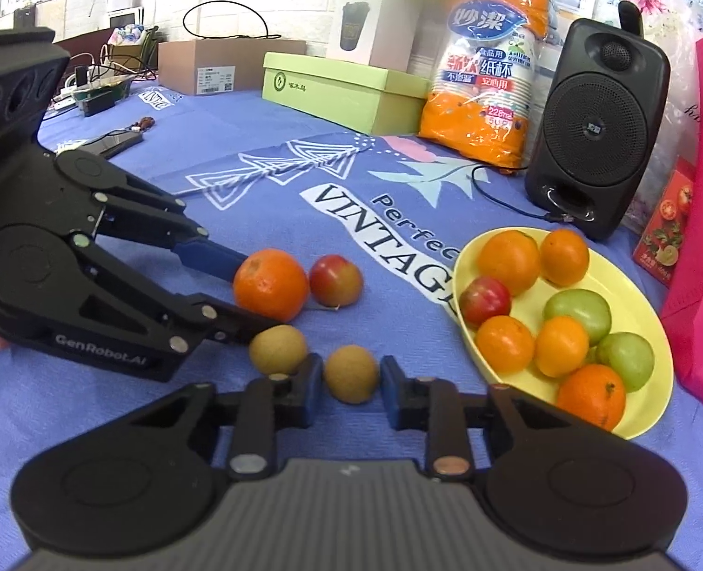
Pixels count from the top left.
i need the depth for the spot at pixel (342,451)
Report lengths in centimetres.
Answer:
The camera is 13.5 cm from the spot at pixel (342,451).
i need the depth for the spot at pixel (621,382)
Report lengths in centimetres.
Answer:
The camera is 13.9 cm from the spot at pixel (621,382).
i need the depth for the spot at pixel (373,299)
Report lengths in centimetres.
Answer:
The camera is 21.0 cm from the spot at pixel (373,299).
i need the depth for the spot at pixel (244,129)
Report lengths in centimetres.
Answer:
The camera is 40.7 cm from the spot at pixel (244,129).
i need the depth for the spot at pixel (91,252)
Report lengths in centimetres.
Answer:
The camera is 10.8 cm from the spot at pixel (91,252).
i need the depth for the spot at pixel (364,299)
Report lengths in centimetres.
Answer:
The camera is 21.0 cm from the spot at pixel (364,299).
